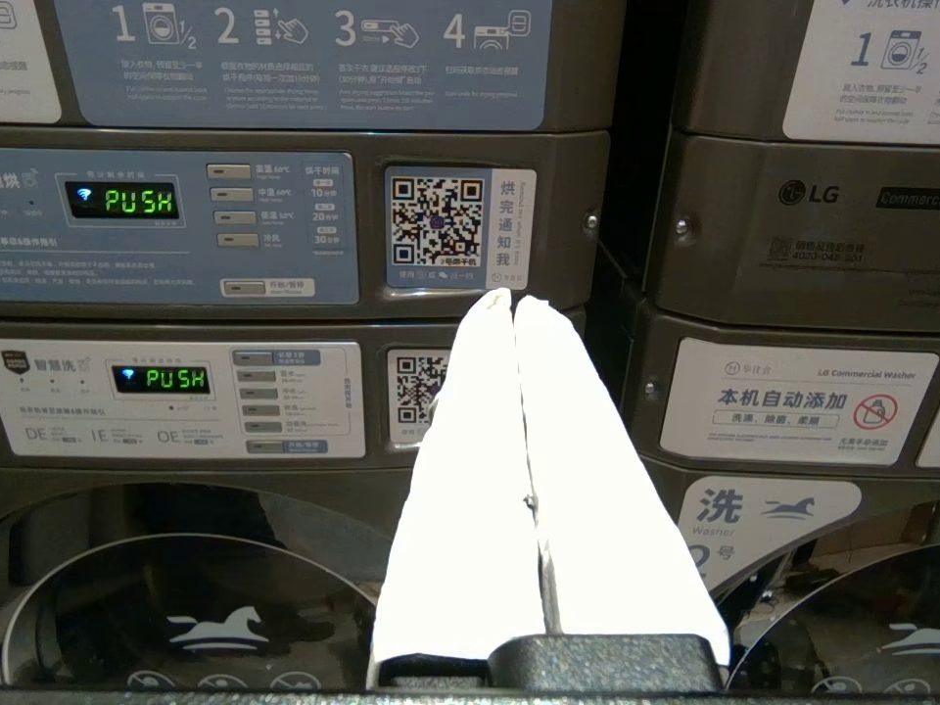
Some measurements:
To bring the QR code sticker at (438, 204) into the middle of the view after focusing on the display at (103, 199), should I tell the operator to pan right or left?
right
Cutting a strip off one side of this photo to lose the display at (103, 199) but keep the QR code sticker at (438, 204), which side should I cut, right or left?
left
